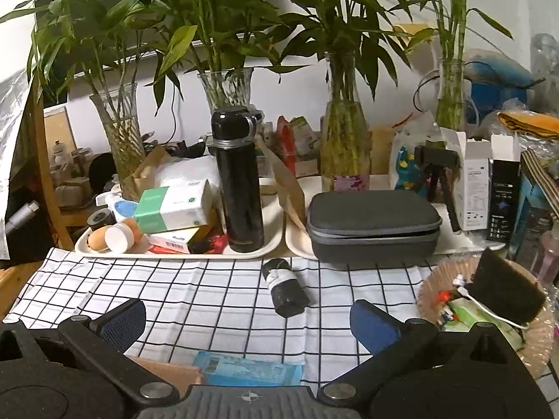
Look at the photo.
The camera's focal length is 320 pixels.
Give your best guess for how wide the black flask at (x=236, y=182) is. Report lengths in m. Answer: 0.060 m
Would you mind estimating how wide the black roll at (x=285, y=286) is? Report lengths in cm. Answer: 4.6 cm
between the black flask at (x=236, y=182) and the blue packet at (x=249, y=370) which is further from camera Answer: The black flask
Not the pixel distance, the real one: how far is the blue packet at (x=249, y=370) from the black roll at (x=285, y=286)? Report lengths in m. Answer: 0.130 m
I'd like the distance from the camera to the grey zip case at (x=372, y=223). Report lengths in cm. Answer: 42.3 cm
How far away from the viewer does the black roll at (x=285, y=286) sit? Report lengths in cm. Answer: 41.6 cm
